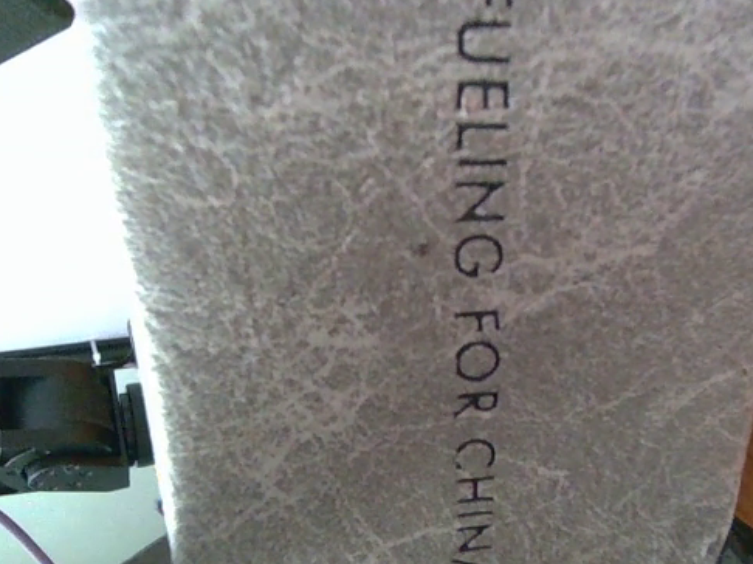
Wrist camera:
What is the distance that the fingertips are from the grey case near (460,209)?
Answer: Roughly 2.3 in
